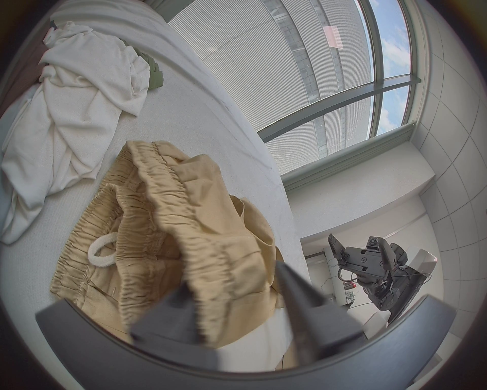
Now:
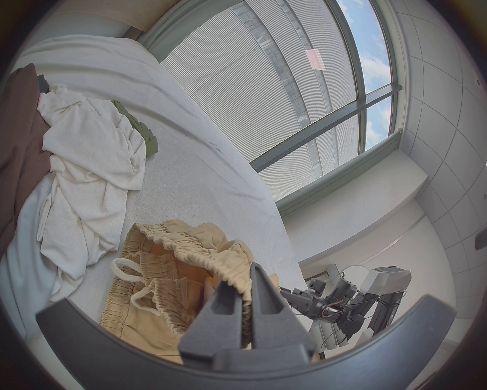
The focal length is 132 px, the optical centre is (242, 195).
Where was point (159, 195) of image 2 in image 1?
[160, 128]
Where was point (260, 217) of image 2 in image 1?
[267, 184]
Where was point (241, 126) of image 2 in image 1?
[250, 92]
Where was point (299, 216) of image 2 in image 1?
[301, 194]
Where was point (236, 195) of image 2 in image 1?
[244, 155]
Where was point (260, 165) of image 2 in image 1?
[266, 136]
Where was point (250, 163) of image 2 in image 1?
[258, 132]
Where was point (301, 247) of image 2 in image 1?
[300, 225]
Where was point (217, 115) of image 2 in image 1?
[225, 78]
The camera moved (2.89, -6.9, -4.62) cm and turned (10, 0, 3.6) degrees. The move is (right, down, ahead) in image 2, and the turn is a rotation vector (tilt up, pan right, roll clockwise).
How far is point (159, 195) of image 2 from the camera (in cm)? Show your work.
Match in image 1: (160, 128)
Lens distortion: too large to triangulate
Depth: about 24.3 cm
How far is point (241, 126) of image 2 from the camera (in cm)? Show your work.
Match in image 1: (250, 92)
Lens distortion: too large to triangulate
Depth: about 117.5 cm
